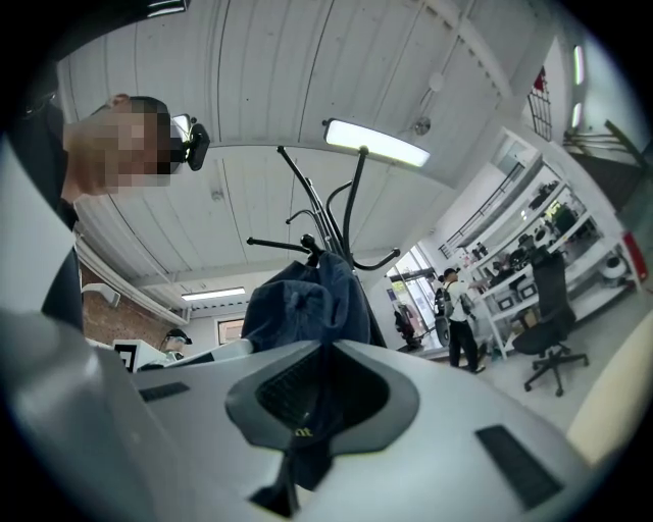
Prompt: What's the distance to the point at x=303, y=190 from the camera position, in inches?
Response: 69 in

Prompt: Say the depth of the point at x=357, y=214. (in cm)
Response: 237 cm

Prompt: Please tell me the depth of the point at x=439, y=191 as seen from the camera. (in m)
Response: 2.33 m

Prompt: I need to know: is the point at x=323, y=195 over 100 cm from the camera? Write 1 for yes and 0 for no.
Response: 1

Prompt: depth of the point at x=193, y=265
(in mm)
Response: 2125 mm

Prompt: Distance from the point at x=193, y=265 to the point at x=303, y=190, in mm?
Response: 2217 mm

